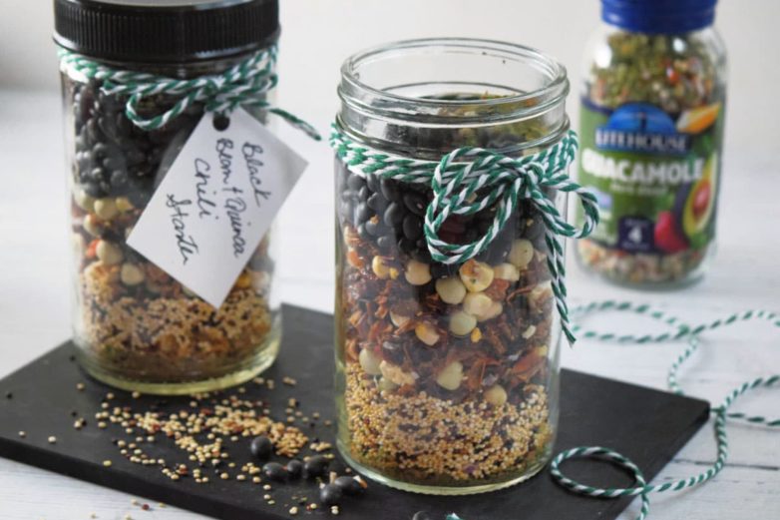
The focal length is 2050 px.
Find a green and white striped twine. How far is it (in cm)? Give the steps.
Position in the image: (484, 191)
Edges: (330, 145), (591, 229)
Size in pixels = √((591 - 330)² + (229 - 145)²) = 274 px
Physical size ≈ 10.1 cm
Distance from the camera = focal length · physical size / size in pixels = 2050 · 10.1 / 274 = 75.6 cm
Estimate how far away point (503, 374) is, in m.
0.78
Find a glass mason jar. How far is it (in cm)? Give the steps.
Position in the image: (427, 314)
Edges: (443, 490), (447, 39)
Size in pixels = √((447 - 443)² + (490 - 39)²) = 451 px
Physical size ≈ 17.2 cm
Distance from the camera = focal length · physical size / size in pixels = 2050 · 17.2 / 451 = 78.2 cm
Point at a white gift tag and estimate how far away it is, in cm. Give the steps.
Position in the image: (216, 204)
Edges: (171, 275), (264, 128)
Size in pixels = √((264 - 171)² + (275 - 128)²) = 174 px
Physical size ≈ 7.3 cm
Distance from the camera = focal length · physical size / size in pixels = 2050 · 7.3 / 174 = 86.0 cm
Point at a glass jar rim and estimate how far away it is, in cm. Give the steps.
Position in the image: (436, 105)
Edges: (342, 77), (568, 79)
Size in pixels = √((568 - 342)² + (79 - 77)²) = 226 px
Physical size ≈ 8.6 cm
Distance from the camera = focal length · physical size / size in pixels = 2050 · 8.6 / 226 = 78.0 cm
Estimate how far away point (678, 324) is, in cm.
97.3
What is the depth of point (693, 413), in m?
0.86
